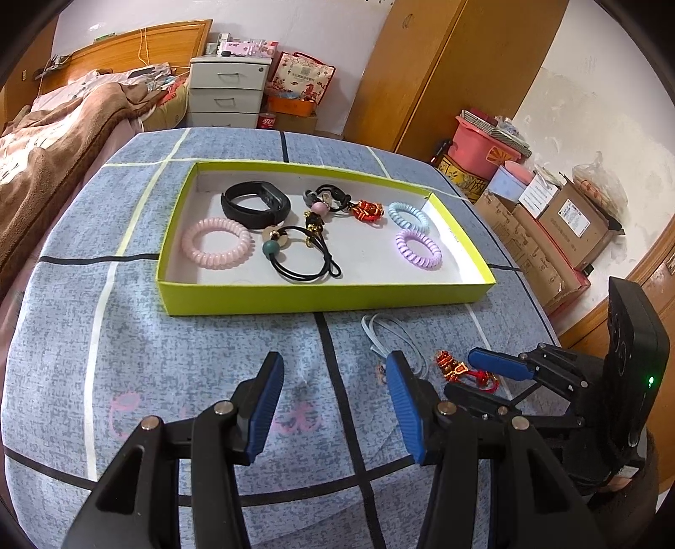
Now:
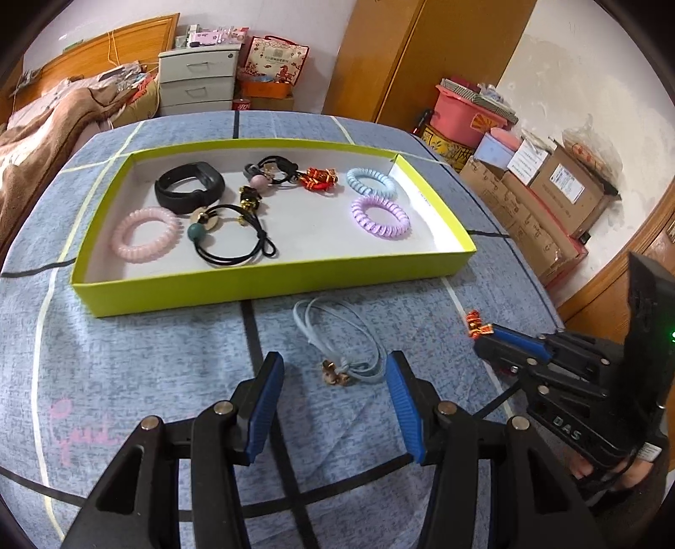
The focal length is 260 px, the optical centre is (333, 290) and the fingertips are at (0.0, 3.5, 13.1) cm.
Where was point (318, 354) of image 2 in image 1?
[377, 359]
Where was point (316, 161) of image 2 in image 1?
[361, 192]
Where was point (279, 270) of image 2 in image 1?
[345, 290]
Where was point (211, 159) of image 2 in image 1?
[271, 180]
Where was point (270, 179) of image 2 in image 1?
[328, 207]
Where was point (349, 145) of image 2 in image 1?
[388, 180]
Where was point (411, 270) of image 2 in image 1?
[443, 297]
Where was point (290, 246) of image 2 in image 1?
[349, 269]
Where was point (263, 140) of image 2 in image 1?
[317, 169]
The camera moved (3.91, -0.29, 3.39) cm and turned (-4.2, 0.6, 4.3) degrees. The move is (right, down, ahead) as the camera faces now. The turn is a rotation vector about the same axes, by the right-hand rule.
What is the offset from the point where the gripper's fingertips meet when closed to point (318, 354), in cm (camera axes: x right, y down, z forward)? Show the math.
Match in image 1: (377, 359)
Lens distortion: small
Without the rotation = (377, 359) rotated by (4.2, -0.6, -4.3) degrees = (378, 336)
Disparity in x = 378 - 318 = 60 px
Pixels from centre = 378 - 333 = 45 px
Depth = (focal length × move right - pixels from centre × move ahead) / disparity = (260 × 3.91 - 45 × 3.39) / 60 = (1016.6 - 152.55) / 60 = 864.05 / 60 = 14.4 cm
Right of the camera = (x - centre x) × depth / focal length = (318 - 333) × 14.4 / 260 = -0.8 cm
Down from the camera = (y - centre y) × depth / focal length = (354 - 290) × 14.4 / 260 = 3.5 cm
From the fingertips = (right, down, depth) - fingertips = (-0.8, 3.5, 14.4) - (0.0, 3.5, 13.1) = (-0.8, 0.0, 1.3) cm
Between the fingers? maybe
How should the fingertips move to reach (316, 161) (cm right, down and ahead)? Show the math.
Match in image 1: (361, 192)
Lens distortion: too large to triangulate
Depth ≈ 23.6 cm
Right of the camera ≈ -1.7 cm
Down from the camera ≈ -12.8 cm
From the fingertips = (right, down, depth) - fingertips = (-1.7, -12.8, 23.6) - (0.0, 3.5, 13.1) = (-1.7, -16.3, 10.5) cm
Between the fingers? no
